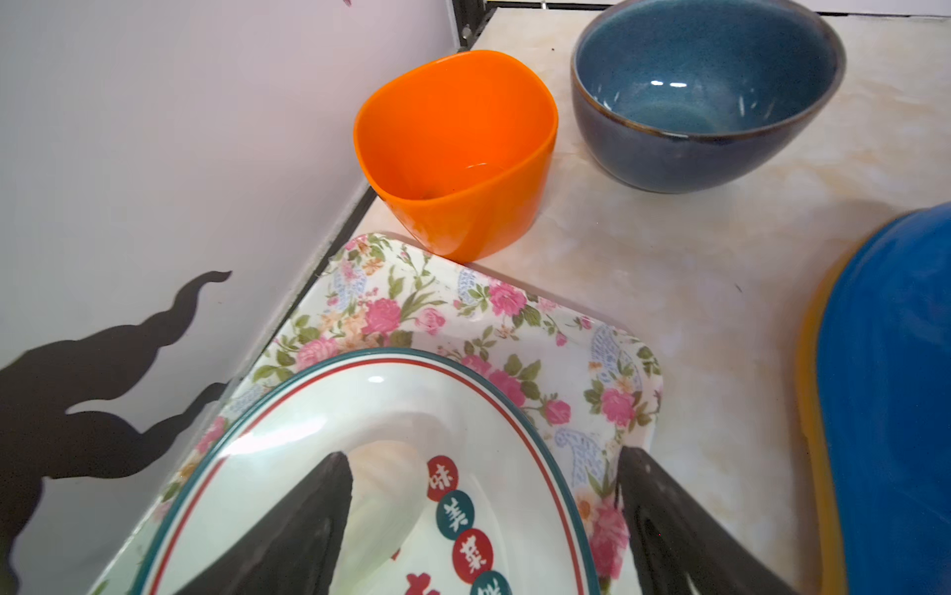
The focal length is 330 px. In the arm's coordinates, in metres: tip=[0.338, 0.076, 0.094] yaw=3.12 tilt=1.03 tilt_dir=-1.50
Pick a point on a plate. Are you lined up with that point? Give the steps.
Plate: pixel (497, 536)
Where the gripper would land if lowered straight down: (502, 484)
Offset right in the image ≈ -0.004 m
Offset up in the image ≈ -0.019 m
Image right, in the arm's axes = (cos(yaw), sin(yaw)) = (cos(3.12), sin(3.12)) = (-1.000, 0.022)
Image up, in the arm's axes = (-sin(yaw), cos(yaw)) = (-0.022, -1.000)
Move = offset right * image right + offset up * image up = -0.004 * (-1.000, 0.022) + (-0.019) * (-0.022, -1.000) = (0.004, 0.019) m
Target = tip + move = (0.338, 0.076) + (0.004, 0.019) = (0.342, 0.095) m
Length of the move = sqrt(0.004^2 + 0.019^2) = 0.019 m
Lined up (within 0.02 m)? 0.019 < 0.02, so yes
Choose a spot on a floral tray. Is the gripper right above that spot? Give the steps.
Floral tray: pixel (576, 373)
Where the gripper would land if lowered straight down: (502, 484)
Offset right in the image ≈ 0.042 m
Offset up in the image ≈ 0.051 m
Image right, in the arm's axes = (cos(yaw), sin(yaw)) = (cos(3.12), sin(3.12)) = (-1.000, 0.022)
Image up, in the arm's axes = (-sin(yaw), cos(yaw)) = (-0.022, -1.000)
Move = offset right * image right + offset up * image up = 0.042 * (-1.000, 0.022) + 0.051 * (-0.022, -1.000) = (-0.043, -0.050) m
Target = tip + move = (0.338, 0.076) + (-0.043, -0.050) = (0.295, 0.026) m
Length of the move = sqrt((-0.043)^2 + (-0.050)^2) = 0.066 m
Lined up (within 0.02 m)? 0.066 >= 0.02, so no
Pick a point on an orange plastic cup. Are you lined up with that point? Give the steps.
Orange plastic cup: pixel (453, 131)
Where the gripper would land if lowered straight down: (502, 484)
Offset right in the image ≈ -0.025 m
Offset up in the image ≈ 0.211 m
Image right, in the arm's axes = (cos(yaw), sin(yaw)) = (cos(3.12), sin(3.12)) = (-1.000, 0.022)
Image up, in the arm's axes = (-sin(yaw), cos(yaw)) = (-0.022, -1.000)
Move = offset right * image right + offset up * image up = -0.025 * (-1.000, 0.022) + 0.211 * (-0.022, -1.000) = (0.020, -0.212) m
Target = tip + move = (0.338, 0.076) + (0.020, -0.212) = (0.358, -0.136) m
Length of the move = sqrt(0.020^2 + (-0.212)^2) = 0.213 m
Lined up (within 0.02 m)? 0.213 >= 0.02, so no
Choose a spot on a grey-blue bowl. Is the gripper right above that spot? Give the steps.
Grey-blue bowl: pixel (701, 81)
Where the gripper would land if lowered straight down: (502, 484)
Offset right in the image ≈ 0.155 m
Offset up in the image ≈ 0.234 m
Image right, in the arm's axes = (cos(yaw), sin(yaw)) = (cos(3.12), sin(3.12)) = (-1.000, 0.022)
Image up, in the arm's axes = (-sin(yaw), cos(yaw)) = (-0.022, -1.000)
Move = offset right * image right + offset up * image up = 0.155 * (-1.000, 0.022) + 0.234 * (-0.022, -1.000) = (-0.160, -0.231) m
Target = tip + move = (0.338, 0.076) + (-0.160, -0.231) = (0.178, -0.155) m
Length of the move = sqrt((-0.160)^2 + (-0.231)^2) = 0.281 m
Lined up (within 0.02 m)? 0.281 >= 0.02, so no
